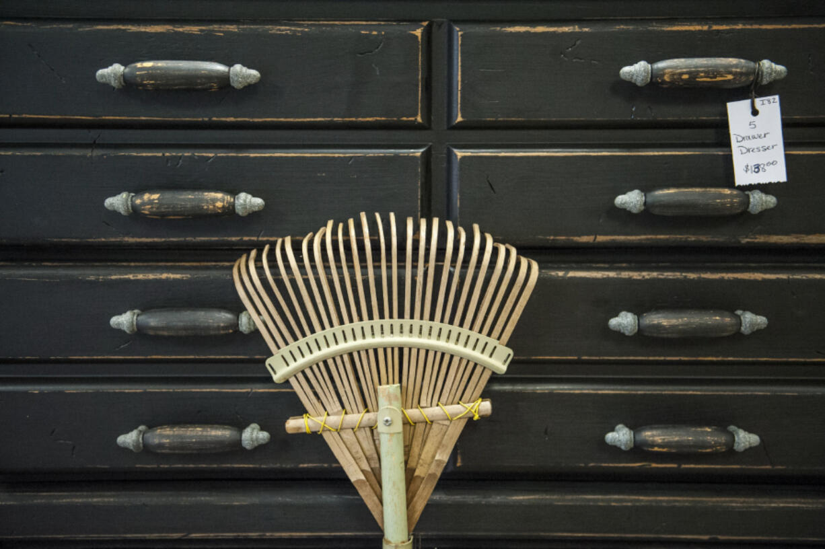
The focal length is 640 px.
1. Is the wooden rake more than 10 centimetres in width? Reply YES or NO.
YES
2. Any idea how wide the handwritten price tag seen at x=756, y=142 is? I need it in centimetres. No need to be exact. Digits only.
5
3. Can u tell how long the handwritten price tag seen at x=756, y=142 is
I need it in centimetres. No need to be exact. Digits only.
8
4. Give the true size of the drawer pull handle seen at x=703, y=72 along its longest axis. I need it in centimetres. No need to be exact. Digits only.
14
